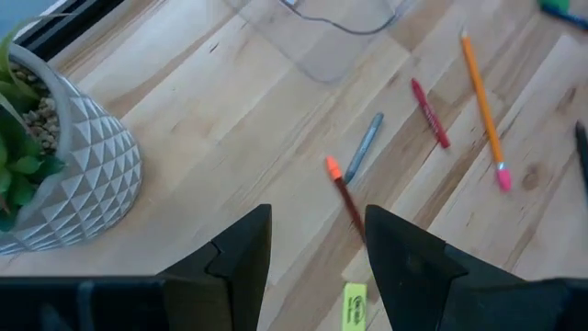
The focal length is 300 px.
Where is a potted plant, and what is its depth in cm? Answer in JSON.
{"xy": [55, 157], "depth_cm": 16.4}
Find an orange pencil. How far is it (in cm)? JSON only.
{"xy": [483, 101], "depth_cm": 34.5}
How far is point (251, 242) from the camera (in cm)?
7.4
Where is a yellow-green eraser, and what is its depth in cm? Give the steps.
Location: (354, 304)
Edge pixels: (342, 306), (364, 307)
Size in the image = sqrt((364 - 342)^2 + (307 - 306)^2) = 22 px
Real size: about 2.2 cm
Depth = focal length * real size / size in the image = 300 * 2.2 / 22 = 30.0 cm
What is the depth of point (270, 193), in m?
0.299
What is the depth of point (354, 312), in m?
0.285
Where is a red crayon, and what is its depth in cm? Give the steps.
Location: (430, 112)
Edge pixels: (412, 78), (446, 147)
Size in the image = sqrt((446 - 412)^2 + (147 - 78)^2) = 77 px
Real size: about 8.8 cm
Depth = focal length * real size / size in the image = 300 * 8.8 / 77 = 34.3 cm
